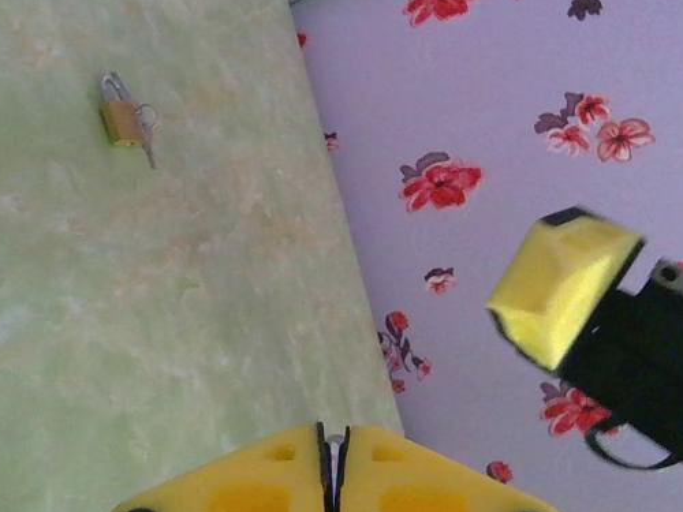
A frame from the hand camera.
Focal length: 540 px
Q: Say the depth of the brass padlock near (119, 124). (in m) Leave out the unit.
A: 0.309
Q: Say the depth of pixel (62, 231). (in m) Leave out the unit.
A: 0.256
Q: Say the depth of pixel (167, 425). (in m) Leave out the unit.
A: 0.287
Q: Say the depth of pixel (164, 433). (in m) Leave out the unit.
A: 0.283
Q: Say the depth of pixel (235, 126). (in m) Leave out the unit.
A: 0.488
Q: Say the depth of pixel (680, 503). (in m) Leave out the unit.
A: 0.675
